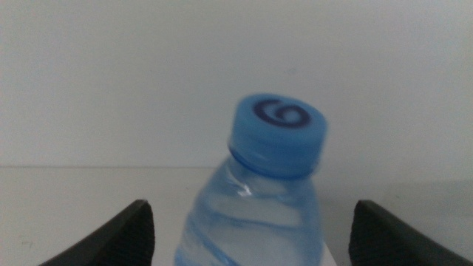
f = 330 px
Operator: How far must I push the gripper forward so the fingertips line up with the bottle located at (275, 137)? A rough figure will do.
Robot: 219 millimetres.
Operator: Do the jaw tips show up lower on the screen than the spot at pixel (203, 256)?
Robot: No.
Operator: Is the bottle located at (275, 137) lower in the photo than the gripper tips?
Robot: No.
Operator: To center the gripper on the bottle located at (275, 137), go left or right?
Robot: Right.
